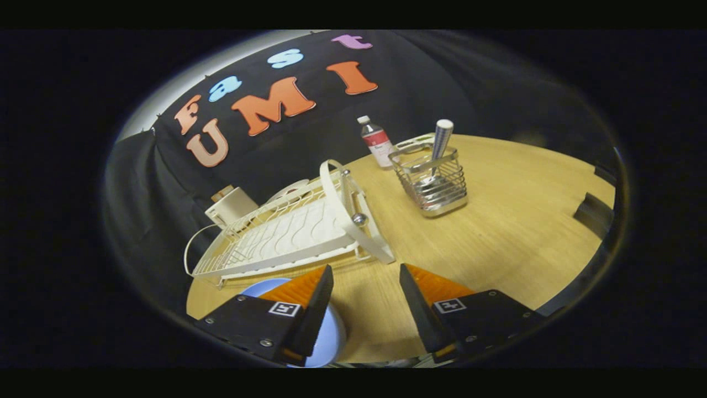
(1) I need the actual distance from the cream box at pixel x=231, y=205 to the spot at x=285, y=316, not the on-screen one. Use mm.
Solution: Approximately 699 millimetres.
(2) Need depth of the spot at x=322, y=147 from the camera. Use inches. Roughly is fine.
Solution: Depth: 28 inches.
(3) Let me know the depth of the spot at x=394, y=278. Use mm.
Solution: Roughly 185 millimetres.
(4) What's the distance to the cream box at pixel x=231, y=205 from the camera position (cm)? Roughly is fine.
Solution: About 59 centimetres.
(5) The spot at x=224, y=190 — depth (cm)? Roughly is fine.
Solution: Approximately 62 centimetres.
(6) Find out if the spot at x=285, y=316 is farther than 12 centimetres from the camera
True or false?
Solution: false
